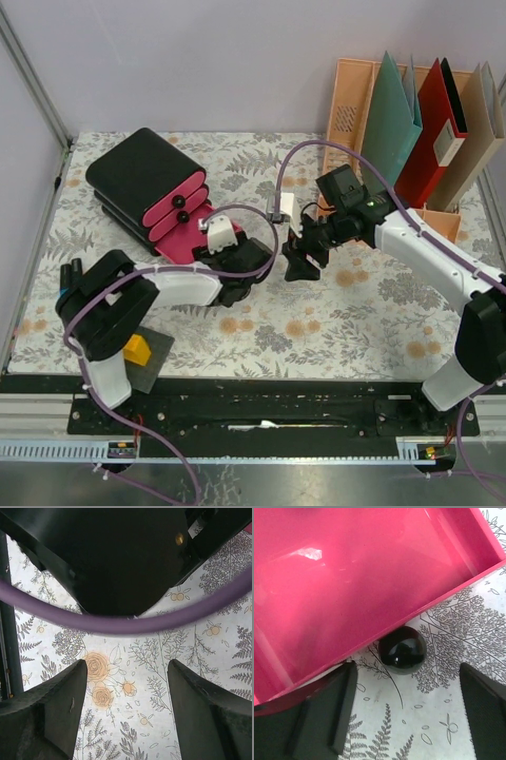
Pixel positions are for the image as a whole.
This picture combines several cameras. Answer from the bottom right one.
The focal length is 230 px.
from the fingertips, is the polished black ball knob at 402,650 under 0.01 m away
No.
